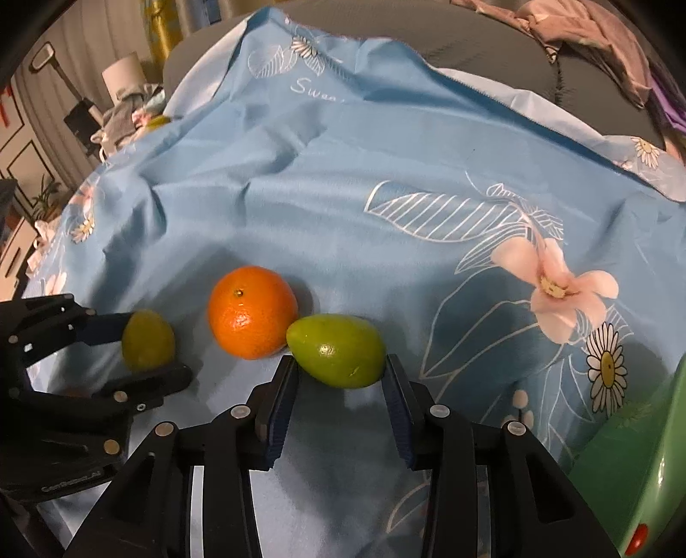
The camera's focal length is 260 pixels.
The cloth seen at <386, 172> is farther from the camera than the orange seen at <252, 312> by 8.8 cm.
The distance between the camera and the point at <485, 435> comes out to 6.8 cm.
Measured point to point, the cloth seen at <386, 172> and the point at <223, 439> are 20.7 cm apart.
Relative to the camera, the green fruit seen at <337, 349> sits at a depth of 10.4 cm.
